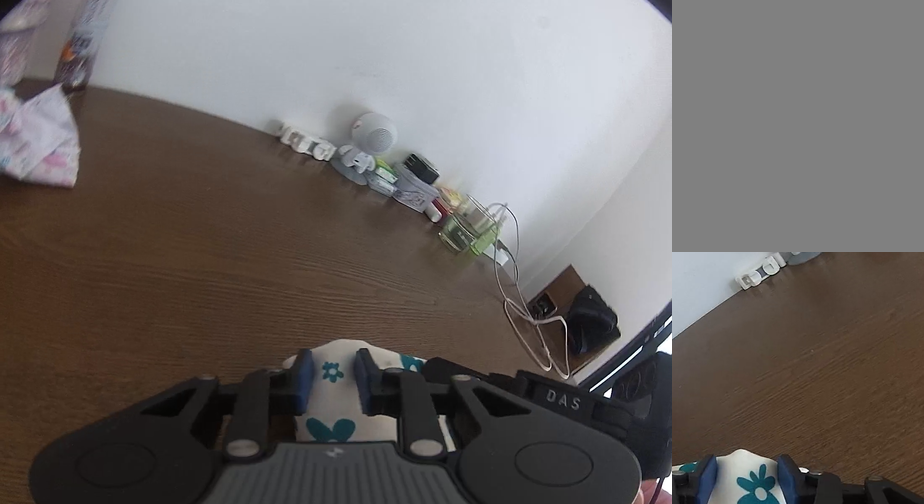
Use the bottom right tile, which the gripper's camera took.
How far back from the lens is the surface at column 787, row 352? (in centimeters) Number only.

30.5

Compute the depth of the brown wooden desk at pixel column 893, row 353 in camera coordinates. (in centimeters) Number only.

22.5

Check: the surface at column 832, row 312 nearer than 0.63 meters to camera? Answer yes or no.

yes

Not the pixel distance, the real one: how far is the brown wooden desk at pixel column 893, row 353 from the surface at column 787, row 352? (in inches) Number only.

4.9

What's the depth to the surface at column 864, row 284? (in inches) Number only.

12.8

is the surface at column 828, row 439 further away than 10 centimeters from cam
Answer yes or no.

yes

